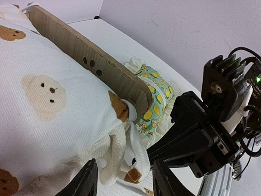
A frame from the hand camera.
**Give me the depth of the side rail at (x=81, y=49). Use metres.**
~0.200 m

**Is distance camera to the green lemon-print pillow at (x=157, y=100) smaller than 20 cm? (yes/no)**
no

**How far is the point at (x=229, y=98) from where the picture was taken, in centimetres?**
~7.8 cm

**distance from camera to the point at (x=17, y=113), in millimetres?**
~70 mm

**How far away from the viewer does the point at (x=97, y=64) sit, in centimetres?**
~19.7 cm

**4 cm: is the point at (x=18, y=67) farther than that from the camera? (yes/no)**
yes

